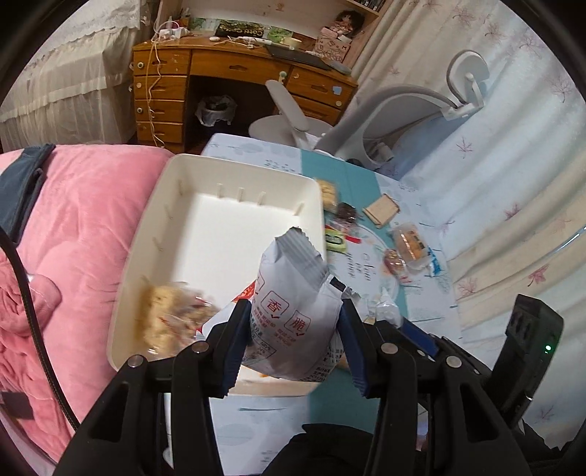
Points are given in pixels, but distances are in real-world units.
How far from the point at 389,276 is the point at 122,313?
1.513 ft

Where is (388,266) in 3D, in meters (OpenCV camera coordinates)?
(0.199, 0.038, 0.436)

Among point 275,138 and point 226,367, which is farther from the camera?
point 275,138

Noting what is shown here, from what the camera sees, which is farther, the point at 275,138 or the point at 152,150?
the point at 275,138

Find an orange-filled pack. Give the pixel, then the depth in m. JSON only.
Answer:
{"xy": [410, 242], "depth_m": 0.451}

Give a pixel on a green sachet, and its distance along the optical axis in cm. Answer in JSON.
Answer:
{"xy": [335, 242], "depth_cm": 40.5}

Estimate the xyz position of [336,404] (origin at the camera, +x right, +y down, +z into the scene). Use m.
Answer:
(0.070, 0.244, 0.286)

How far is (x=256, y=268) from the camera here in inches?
13.81

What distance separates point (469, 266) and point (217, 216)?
23.84 inches

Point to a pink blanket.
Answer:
(84, 234)

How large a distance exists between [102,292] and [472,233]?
899mm

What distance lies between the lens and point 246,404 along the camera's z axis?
0.822 ft

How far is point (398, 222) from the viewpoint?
0.53m

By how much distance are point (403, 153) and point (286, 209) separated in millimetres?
691

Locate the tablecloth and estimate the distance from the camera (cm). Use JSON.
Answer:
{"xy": [421, 304], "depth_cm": 43.6}

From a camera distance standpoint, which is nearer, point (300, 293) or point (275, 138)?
point (300, 293)

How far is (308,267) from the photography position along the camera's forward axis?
0.330ft

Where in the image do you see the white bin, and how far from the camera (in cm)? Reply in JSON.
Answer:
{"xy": [147, 234], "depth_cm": 25.4}

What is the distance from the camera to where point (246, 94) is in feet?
4.19

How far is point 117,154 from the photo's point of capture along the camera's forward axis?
0.48 metres

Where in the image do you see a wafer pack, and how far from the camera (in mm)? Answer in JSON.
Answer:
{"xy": [381, 211], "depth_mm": 503}

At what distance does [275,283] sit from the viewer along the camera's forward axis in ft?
0.31

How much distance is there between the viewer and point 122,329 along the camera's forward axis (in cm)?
19.0
